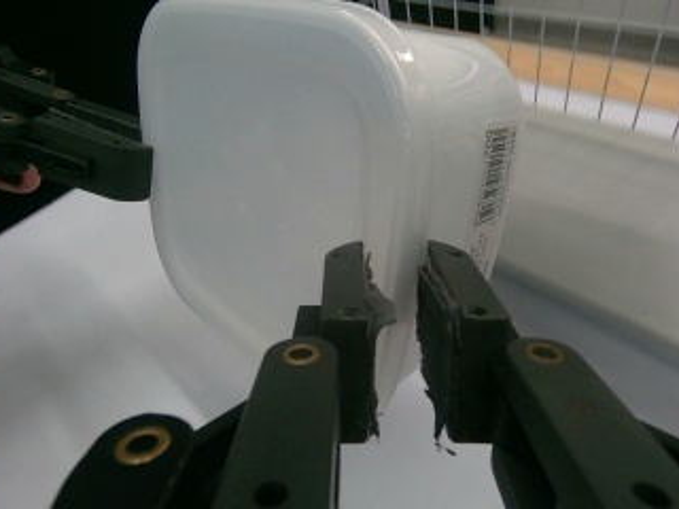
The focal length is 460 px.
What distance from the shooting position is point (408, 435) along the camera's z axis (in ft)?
0.79

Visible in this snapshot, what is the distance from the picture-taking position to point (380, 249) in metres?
0.11

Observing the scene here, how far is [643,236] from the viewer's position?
0.26m

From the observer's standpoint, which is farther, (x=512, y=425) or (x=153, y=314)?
(x=153, y=314)

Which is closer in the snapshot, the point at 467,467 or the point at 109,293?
the point at 467,467

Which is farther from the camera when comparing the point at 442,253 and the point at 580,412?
the point at 442,253

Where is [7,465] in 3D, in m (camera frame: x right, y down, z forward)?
(-0.201, 0.128, 0.285)

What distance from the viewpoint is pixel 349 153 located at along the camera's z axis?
0.12 m

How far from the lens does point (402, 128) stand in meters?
0.10

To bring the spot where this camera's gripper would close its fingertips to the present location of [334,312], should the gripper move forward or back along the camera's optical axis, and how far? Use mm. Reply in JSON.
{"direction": "back", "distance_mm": 35}

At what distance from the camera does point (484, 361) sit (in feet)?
0.25

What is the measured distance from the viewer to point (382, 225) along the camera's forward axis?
110 millimetres

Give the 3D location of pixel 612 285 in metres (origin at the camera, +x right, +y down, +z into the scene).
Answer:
(0.151, 0.017, 0.249)

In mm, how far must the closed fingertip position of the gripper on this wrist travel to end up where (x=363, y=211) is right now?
19

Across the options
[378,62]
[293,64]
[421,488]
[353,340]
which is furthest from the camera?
[421,488]

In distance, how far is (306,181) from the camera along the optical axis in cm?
14.0

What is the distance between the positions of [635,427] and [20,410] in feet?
1.20

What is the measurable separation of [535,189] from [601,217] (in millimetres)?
46

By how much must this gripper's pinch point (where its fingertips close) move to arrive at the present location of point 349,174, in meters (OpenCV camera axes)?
(-0.010, -0.027, 0.008)

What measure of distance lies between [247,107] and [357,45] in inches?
2.41

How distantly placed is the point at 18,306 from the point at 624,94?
0.52 metres

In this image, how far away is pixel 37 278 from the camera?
1.300 feet

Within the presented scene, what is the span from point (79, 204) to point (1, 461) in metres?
0.25

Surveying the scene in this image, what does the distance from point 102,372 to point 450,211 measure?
28.5cm

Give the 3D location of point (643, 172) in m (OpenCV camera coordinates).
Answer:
(0.200, -0.054, 0.295)

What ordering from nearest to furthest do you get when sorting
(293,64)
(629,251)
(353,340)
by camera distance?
(353,340) → (293,64) → (629,251)

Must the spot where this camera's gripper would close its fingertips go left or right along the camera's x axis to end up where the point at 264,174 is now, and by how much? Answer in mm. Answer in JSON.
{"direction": "left", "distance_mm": 38}
